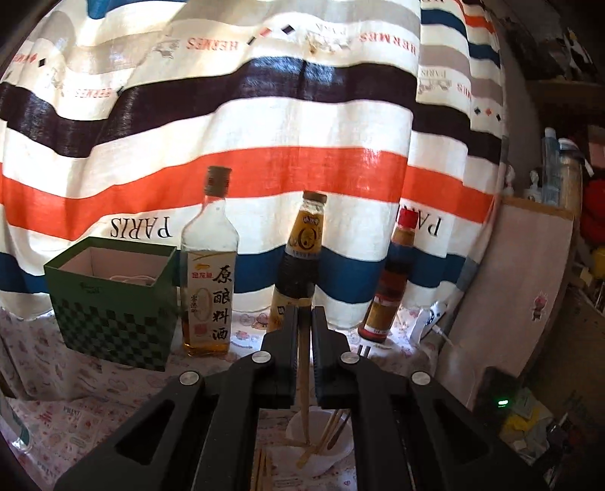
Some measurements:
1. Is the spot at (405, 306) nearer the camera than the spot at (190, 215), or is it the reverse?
The spot at (190, 215)
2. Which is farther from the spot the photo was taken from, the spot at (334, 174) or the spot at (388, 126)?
The spot at (334, 174)
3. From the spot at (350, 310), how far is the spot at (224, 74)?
37.6 cm
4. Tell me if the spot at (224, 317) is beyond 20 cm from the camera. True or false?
True
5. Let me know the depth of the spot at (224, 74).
23.5 cm
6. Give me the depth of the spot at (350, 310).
31.4 cm
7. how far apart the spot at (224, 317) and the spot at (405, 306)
32.4 cm
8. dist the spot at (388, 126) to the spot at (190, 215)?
27.6 cm
